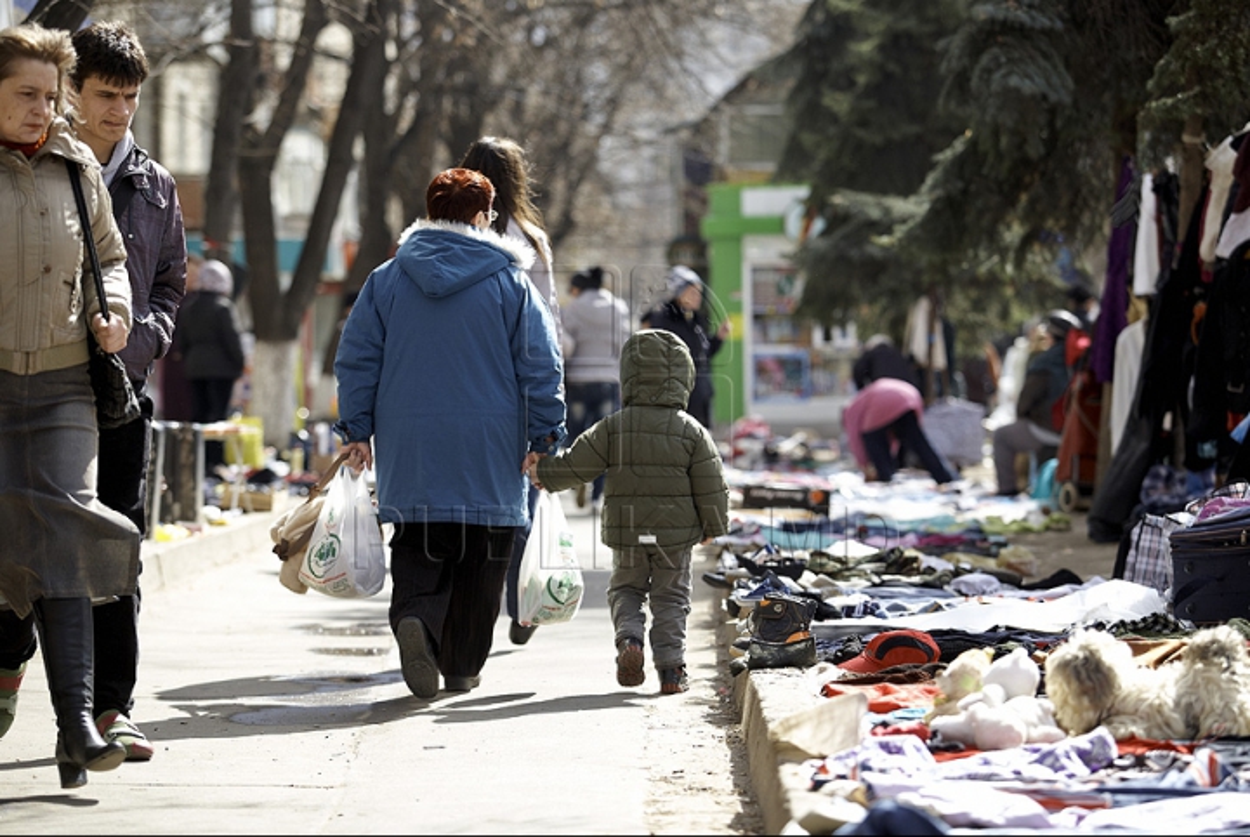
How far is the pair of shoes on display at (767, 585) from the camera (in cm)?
1679.7
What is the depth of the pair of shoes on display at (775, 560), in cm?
1906.2
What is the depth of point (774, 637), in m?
14.04
